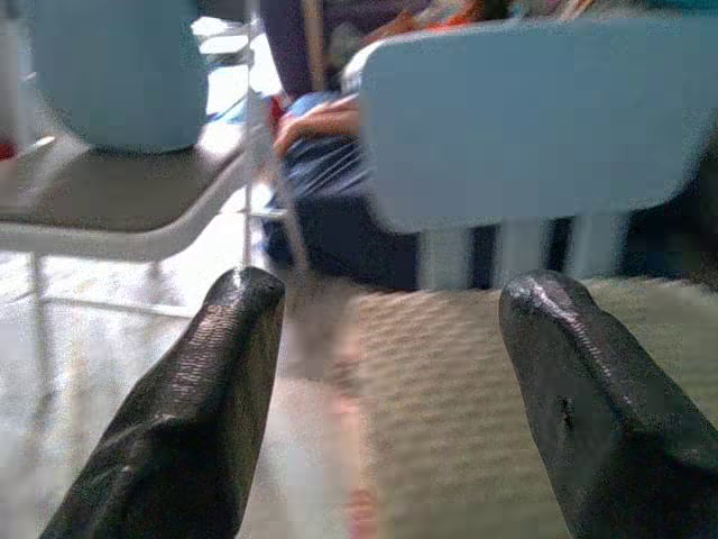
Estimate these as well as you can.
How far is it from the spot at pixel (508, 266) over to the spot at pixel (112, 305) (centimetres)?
~67.6 centimetres
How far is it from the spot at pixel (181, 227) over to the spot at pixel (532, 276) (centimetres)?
~56.2 centimetres
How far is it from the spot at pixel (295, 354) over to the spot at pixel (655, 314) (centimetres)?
~64.4 centimetres
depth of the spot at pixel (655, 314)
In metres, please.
~0.450 metres
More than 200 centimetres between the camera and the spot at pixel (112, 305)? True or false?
False
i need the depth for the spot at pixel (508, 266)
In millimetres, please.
~522 millimetres
